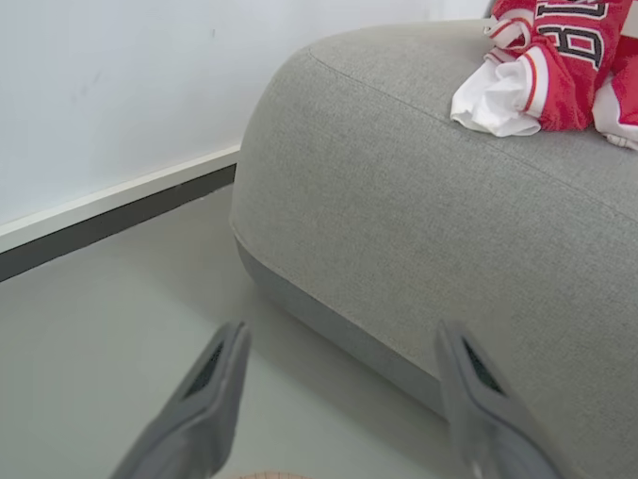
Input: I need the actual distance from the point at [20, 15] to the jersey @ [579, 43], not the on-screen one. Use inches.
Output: 19
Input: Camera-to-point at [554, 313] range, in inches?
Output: 14
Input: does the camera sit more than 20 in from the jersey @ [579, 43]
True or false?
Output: False
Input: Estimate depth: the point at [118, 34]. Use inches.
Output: 21
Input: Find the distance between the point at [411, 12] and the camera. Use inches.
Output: 45
